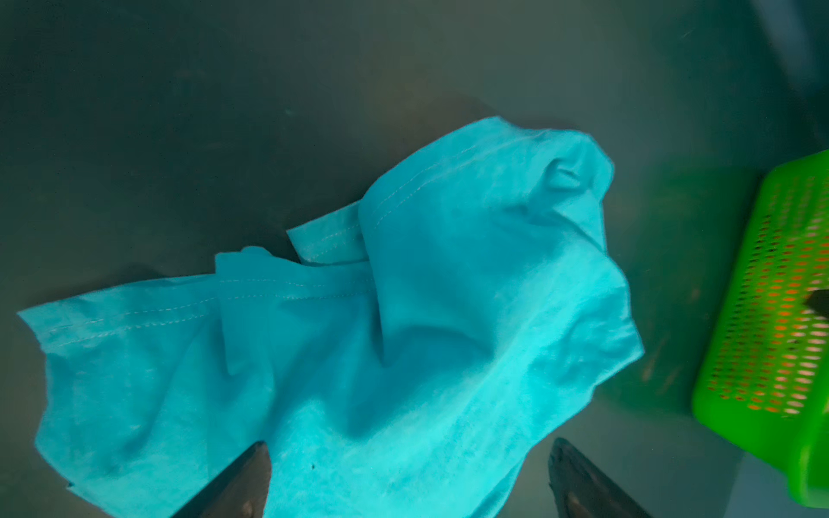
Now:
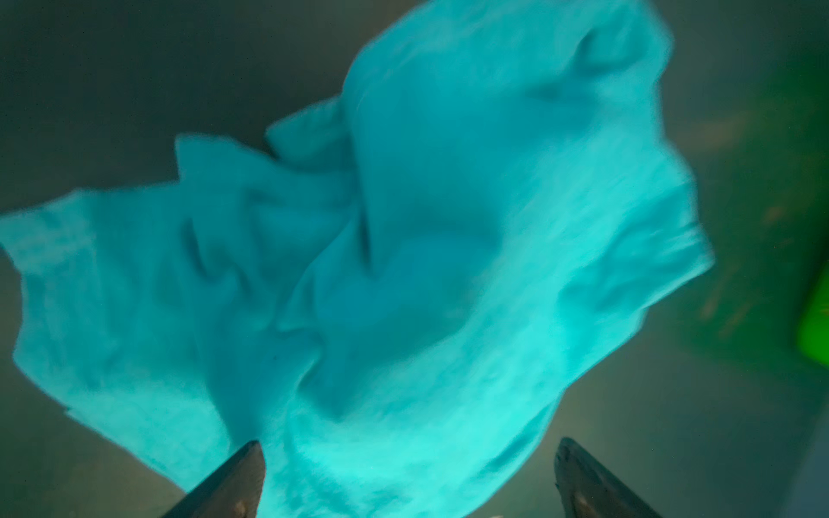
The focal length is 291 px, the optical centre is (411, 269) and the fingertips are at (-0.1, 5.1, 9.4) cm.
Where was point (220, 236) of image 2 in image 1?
[247, 337]
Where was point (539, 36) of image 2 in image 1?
[513, 171]
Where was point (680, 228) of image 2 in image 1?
[619, 322]
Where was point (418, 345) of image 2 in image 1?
[419, 427]
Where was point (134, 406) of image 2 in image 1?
[146, 488]
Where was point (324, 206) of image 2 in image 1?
[337, 298]
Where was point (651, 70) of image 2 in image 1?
[598, 192]
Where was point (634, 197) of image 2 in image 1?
[585, 294]
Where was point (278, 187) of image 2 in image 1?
[301, 289]
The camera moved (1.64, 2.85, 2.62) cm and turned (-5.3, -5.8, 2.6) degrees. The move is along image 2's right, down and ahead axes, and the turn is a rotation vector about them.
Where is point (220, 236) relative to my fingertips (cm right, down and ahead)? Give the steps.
In image 1: (247, 337)
Lens distortion: small, but non-square pixels can throw off triangulation
Depth by eye: about 12.4 cm
Right of the camera = (x - centre x) * depth / focal length = (220 - 411) * 12.4 / 291 = -8.1 cm
Down from the camera = (y - centre y) * depth / focal length = (236 - 269) * 12.4 / 291 = -1.4 cm
Offset = (right, down, depth) - fingertips = (-8.1, -1.4, 12.4) - (-0.1, 5.1, 9.4) = (-8.0, -6.5, 3.0) cm
Is that point where the fingertips would close? no
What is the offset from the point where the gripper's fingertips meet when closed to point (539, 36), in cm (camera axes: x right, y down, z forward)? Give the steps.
In image 1: (513, 171)
Lens distortion: small
With the camera's turn undone = (513, 171) rotated by (5.3, 5.8, -2.6) degrees = (546, 129)
Disparity in y = 129 - 36 = 93 px
Pixels from centre = 129 - 269 = -140 px
Depth = (focal length * move down - pixels from centre * move ahead) / disparity = (291 * 2.85 - (-140) * 2.62) / 93 = (829.35 - (-366.8)) / 93 = 1196.15 / 93 = 12.9 cm
Right of the camera: about 5.7 cm
Down from the camera: about -9.7 cm
Offset = (right, down, depth) - fingertips = (5.7, -9.7, 12.9) - (-0.1, 5.1, 9.4) = (5.8, -14.8, 3.5) cm
Is that point where the fingertips would close? no
